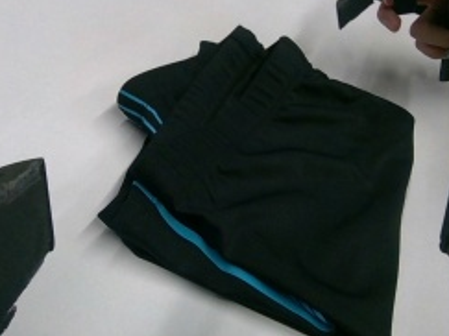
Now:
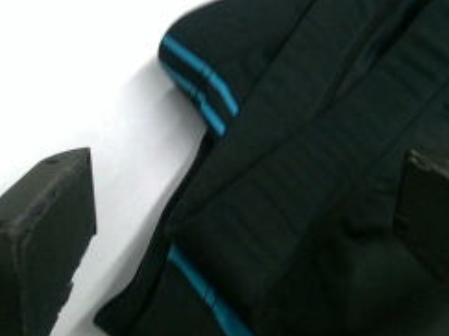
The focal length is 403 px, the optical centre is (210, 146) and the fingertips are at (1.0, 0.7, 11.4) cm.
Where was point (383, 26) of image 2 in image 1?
[240, 83]
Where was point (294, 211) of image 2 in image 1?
[193, 162]
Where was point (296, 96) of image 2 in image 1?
[193, 116]
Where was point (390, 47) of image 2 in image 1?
[244, 92]
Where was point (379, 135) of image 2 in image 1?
[238, 133]
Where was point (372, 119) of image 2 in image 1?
[234, 126]
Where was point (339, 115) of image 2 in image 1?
[216, 124]
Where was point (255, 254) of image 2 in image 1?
[175, 178]
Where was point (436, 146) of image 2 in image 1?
[270, 139]
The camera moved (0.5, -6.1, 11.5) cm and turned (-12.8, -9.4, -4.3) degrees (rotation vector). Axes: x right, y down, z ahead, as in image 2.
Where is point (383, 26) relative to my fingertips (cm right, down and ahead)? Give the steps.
Match in image 1: (240, 83)
Lens distortion: small
With the camera's turn undone = (240, 83) rotated by (12.8, 9.4, 4.3) degrees = (321, -12)
Disparity in x = 321 - 383 = -62 px
Pixels from centre = 321 - 210 = 111 px
Depth = (focal length × move right - pixels from centre × move ahead) / disparity = (403 × 0.5 - 111 × 11.5) / (-62) = (201.5 - 1276.5) / (-62) = -1075 / (-62) = 17.3 cm
Right of the camera = (x - centre x) × depth / focal length = (383 - 210) × 17.3 / 403 = 7.4 cm
Down from the camera = (y - centre y) × depth / focal length = (26 - 146) × 17.3 / 403 = -5.2 cm
Offset = (right, down, depth) - fingertips = (7.4, -5.2, 17.3) - (1.0, 0.7, 11.4) = (6.4, -5.9, 5.9) cm
Would closing now pinch that exact spot? no
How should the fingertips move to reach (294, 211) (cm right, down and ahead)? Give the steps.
Match in image 1: (193, 162)
Lens distortion: small
With the camera's turn undone = (193, 162) rotated by (12.8, 9.4, 4.3) degrees = (262, 72)
Disparity in y = 72 - 211 = -139 px
Pixels from centre = 72 - 146 = -74 px
Depth = (focal length × move down - pixels from centre × move ahead) / disparity = (403 × (-6.1) - (-74) × 11.5) / (-139) = (-2458.3 - (-851)) / (-139) = -1607.3 / (-139) = 11.6 cm
Right of the camera = (x - centre x) × depth / focal length = (294 - 210) × 11.6 / 403 = 2.4 cm
Down from the camera = (y - centre y) × depth / focal length = (211 - 146) × 11.6 / 403 = 1.9 cm
Offset = (right, down, depth) - fingertips = (2.4, 1.9, 11.6) - (1.0, 0.7, 11.4) = (1.4, 1.2, 0.2) cm
Would closing now pinch that exact spot? maybe
